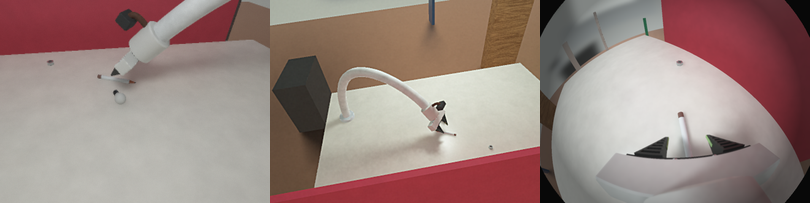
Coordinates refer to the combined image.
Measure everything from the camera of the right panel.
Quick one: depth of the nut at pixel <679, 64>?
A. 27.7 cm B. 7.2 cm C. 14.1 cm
A
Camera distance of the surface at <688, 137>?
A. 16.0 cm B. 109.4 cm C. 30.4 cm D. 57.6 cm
A
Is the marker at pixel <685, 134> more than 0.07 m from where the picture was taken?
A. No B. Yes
B
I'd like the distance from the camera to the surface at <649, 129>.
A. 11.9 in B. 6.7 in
B
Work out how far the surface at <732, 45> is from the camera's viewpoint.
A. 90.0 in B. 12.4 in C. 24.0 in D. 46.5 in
B
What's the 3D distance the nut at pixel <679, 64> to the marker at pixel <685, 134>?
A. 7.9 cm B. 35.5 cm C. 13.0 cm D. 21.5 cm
D
